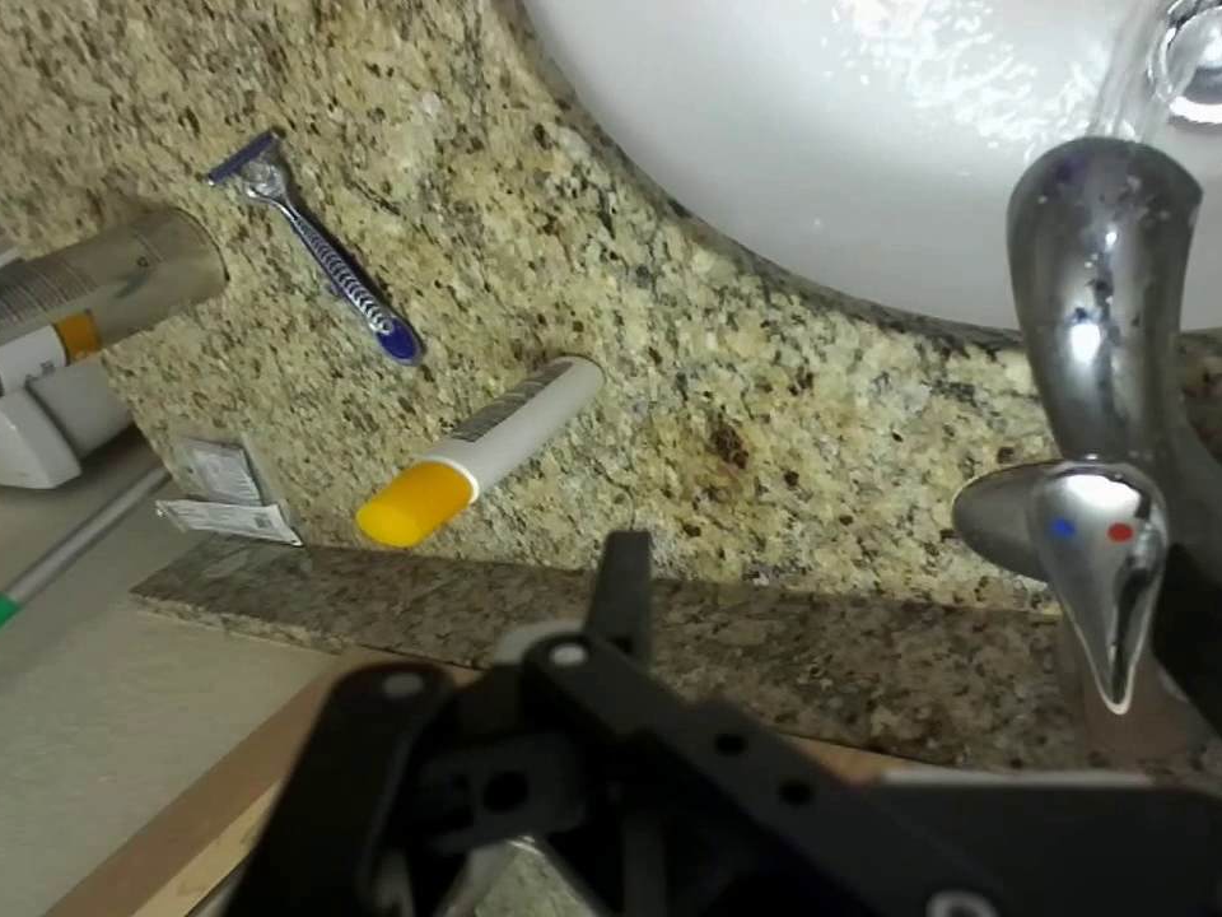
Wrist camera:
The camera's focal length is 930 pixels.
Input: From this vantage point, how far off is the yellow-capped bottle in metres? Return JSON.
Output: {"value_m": 0.356}
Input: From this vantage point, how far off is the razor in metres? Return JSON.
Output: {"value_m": 0.452}
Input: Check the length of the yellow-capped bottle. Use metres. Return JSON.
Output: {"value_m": 0.117}
